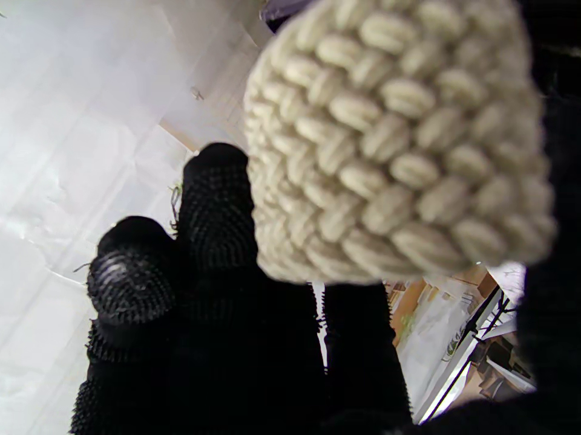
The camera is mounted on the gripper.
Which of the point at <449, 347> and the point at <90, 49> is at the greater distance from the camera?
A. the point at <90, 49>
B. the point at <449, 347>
B. the point at <449, 347>
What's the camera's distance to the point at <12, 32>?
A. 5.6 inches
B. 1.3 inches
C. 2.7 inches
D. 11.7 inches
D. 11.7 inches
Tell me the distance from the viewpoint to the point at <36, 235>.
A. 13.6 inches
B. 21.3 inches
A. 13.6 inches
